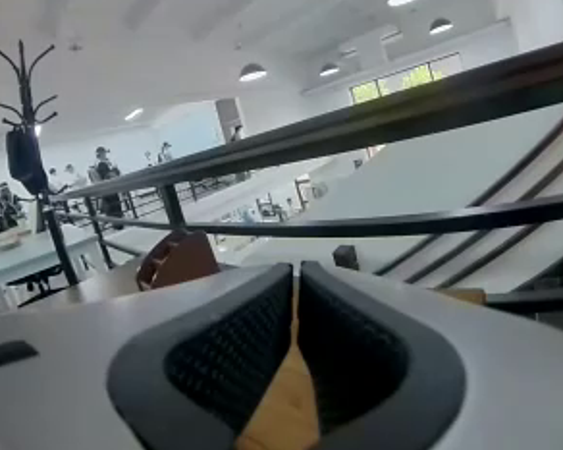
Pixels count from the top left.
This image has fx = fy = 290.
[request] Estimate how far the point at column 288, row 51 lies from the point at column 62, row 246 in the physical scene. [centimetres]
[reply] 570.8
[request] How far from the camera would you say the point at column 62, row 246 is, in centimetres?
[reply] 121.1
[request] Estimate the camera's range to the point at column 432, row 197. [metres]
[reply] 1.897
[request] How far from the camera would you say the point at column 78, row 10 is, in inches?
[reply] 126.1
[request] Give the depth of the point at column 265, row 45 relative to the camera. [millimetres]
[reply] 5249
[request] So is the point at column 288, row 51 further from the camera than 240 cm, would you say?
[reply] yes
